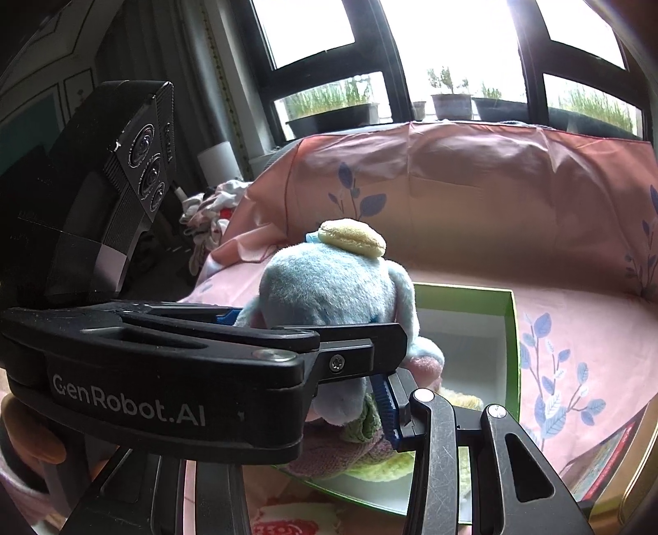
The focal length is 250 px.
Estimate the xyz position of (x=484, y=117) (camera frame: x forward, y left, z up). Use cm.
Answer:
(73.9, -66.1, 68.9)

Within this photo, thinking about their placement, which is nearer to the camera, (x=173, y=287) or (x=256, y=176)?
(x=256, y=176)

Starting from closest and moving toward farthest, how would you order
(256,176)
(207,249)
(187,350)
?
1. (187,350)
2. (207,249)
3. (256,176)

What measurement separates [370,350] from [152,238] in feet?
7.954

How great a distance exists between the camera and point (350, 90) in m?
0.897

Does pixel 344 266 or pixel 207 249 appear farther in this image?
pixel 207 249

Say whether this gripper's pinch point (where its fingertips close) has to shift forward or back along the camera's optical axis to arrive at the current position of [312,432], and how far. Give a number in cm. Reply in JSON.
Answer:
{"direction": "forward", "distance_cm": 2.1}

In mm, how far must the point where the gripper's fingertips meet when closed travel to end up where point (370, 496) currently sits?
141

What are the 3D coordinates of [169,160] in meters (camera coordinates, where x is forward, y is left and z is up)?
(0.097, 0.078, 0.060)

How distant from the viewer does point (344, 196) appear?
1.465 feet

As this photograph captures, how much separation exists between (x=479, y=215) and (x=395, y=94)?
80.4cm

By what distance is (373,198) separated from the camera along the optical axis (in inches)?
16.33

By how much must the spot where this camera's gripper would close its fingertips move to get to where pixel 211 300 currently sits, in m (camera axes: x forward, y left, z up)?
(0.299, 0.212, 0.003)

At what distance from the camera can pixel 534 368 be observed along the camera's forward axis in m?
0.189

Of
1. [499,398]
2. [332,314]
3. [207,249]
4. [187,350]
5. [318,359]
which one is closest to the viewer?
[187,350]

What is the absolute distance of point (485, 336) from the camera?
236 mm

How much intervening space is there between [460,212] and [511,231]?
0.284 feet

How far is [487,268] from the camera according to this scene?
32.9 cm

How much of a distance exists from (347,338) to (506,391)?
0.575 feet

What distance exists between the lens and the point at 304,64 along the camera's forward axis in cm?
83.0

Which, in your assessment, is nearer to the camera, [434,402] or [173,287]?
[434,402]

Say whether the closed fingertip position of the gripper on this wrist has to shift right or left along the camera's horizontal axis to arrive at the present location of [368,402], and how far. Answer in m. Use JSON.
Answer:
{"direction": "right", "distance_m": 0.023}

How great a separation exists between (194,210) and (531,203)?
739 millimetres

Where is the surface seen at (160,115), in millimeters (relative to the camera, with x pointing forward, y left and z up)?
(63, 61, 61)

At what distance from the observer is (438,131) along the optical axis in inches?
13.51

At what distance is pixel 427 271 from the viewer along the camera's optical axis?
0.365 metres

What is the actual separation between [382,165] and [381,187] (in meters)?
0.041
